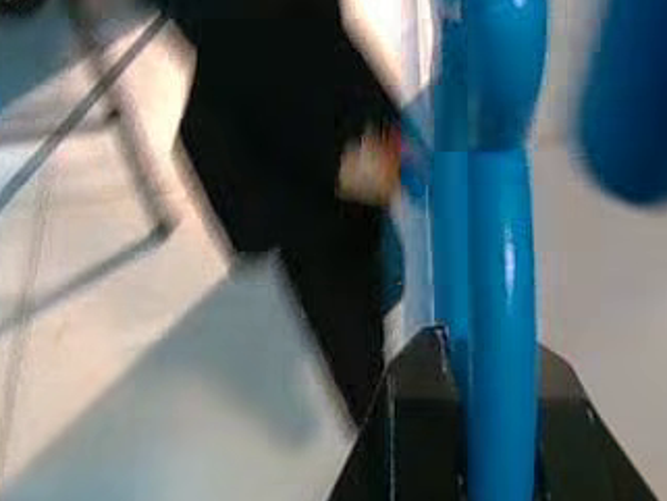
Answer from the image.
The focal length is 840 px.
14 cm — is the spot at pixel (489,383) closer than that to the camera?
yes

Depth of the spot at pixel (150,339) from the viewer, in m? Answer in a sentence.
The depth of the spot at pixel (150,339) is 0.994 m.

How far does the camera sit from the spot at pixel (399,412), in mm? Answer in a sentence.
From the viewpoint of this photo, the spot at pixel (399,412) is 78 mm away.

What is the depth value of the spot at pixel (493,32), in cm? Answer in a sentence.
In this image, the depth of the spot at pixel (493,32) is roughly 6.9 cm.

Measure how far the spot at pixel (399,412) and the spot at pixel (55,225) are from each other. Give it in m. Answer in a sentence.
A straight line from the spot at pixel (399,412) to the spot at pixel (55,225) would be 1.079 m long.

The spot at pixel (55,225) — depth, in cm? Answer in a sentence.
Along the camera's viewing axis, the spot at pixel (55,225) is 109.4 cm out.

